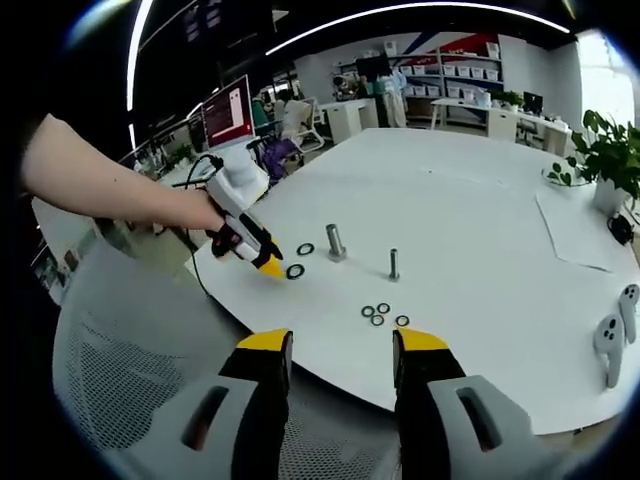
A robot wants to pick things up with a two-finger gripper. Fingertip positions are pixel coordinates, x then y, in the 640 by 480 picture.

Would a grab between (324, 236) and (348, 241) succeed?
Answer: Yes

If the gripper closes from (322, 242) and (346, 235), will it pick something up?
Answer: Yes

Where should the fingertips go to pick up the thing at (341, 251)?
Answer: [[322, 244], [347, 237]]

